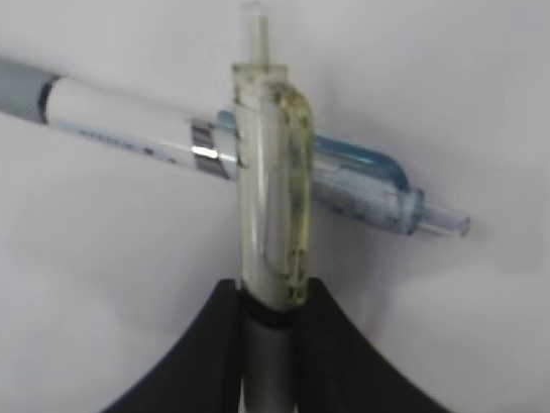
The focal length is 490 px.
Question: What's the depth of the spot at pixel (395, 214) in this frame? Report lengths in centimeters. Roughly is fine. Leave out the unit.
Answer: 11

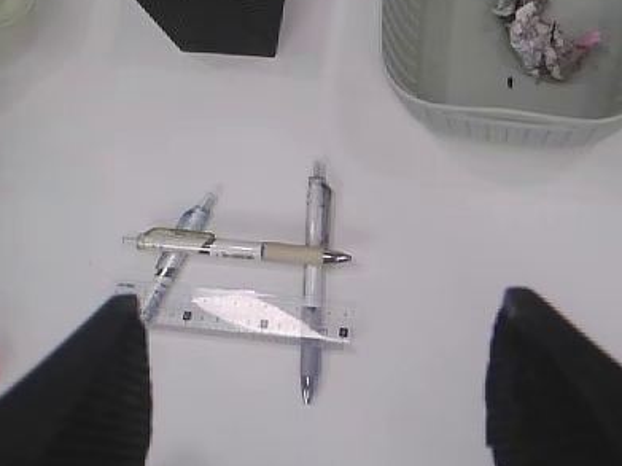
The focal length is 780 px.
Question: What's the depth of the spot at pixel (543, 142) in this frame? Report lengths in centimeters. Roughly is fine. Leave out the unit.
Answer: 46

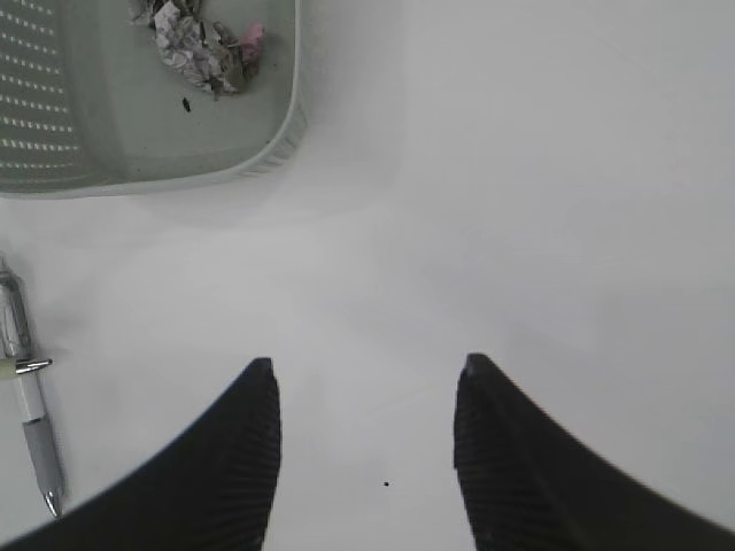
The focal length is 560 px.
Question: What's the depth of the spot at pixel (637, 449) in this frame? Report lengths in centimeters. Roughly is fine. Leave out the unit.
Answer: 30

